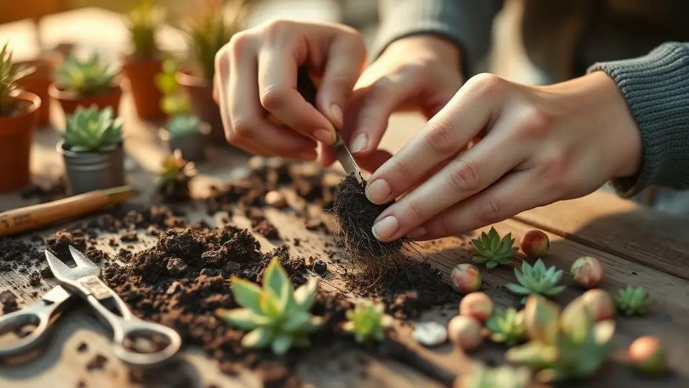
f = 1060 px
3D dist the small succulent cutting at (561, 341) to the galvanized metal pot at (93, 169): 47.4 cm
the galvanized metal pot at (93, 169) z-depth: 95.1 cm
the small succulent cutting at (561, 341) z distance from camera: 66.9 cm
